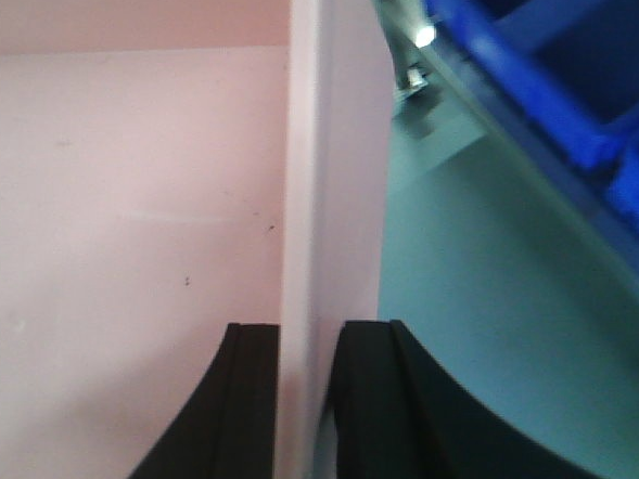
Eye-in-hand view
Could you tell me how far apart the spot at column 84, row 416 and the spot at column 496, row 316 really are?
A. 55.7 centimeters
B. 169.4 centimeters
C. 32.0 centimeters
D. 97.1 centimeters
D
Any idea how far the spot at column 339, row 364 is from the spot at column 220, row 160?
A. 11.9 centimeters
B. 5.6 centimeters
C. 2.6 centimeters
A
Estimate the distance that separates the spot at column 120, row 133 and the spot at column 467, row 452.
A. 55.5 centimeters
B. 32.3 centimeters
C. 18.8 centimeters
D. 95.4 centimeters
C
